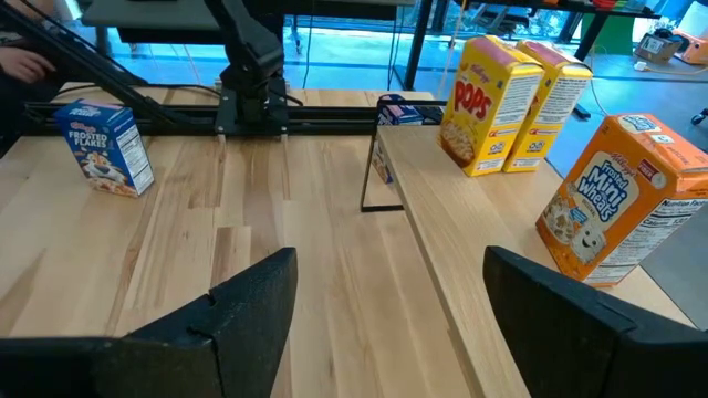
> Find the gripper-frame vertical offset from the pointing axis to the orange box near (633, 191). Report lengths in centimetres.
down: 2.5 cm
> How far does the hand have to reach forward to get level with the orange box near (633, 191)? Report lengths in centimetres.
approximately 13.3 cm
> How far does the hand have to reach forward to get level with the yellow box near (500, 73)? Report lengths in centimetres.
approximately 24.1 cm
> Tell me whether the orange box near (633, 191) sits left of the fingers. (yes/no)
no
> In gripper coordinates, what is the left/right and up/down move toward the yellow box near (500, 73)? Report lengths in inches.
right: 4.5 in, then up: 1.9 in
